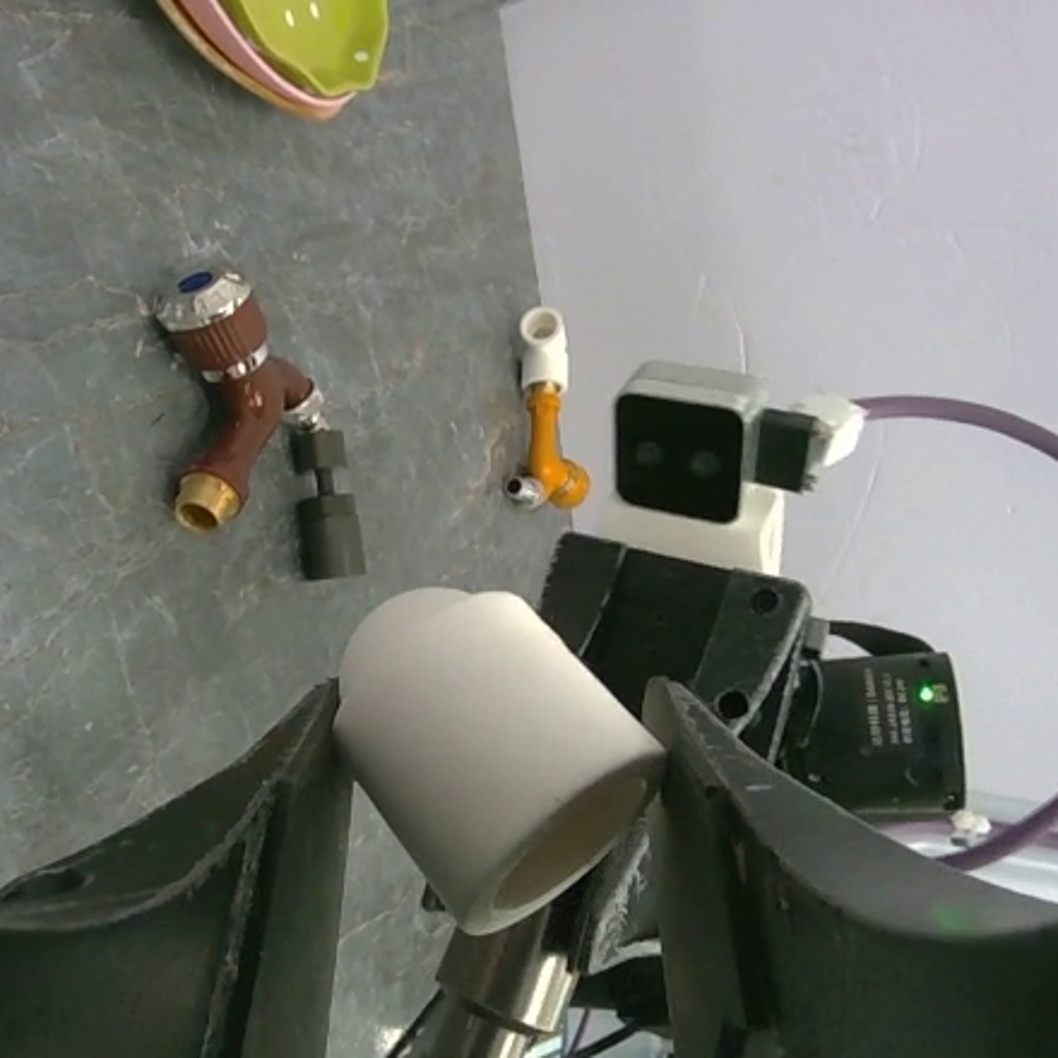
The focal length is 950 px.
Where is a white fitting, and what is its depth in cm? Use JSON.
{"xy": [506, 768], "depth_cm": 11.7}
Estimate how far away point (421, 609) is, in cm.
14.4
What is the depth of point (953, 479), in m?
0.789
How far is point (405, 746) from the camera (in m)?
0.124
